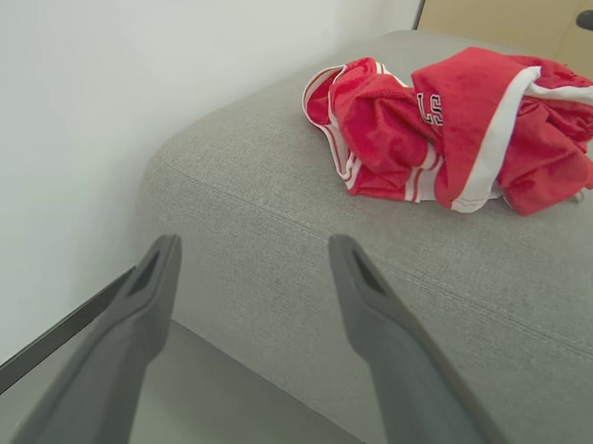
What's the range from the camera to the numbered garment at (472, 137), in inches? It's 11.3 in away.
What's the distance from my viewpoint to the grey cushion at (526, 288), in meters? Roughly 0.303 m from the viewpoint.
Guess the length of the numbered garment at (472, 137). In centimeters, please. 27.9 cm end to end.
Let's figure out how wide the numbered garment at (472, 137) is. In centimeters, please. 13.0 cm, roughly.
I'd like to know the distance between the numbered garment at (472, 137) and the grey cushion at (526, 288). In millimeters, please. Roughly 135 mm.
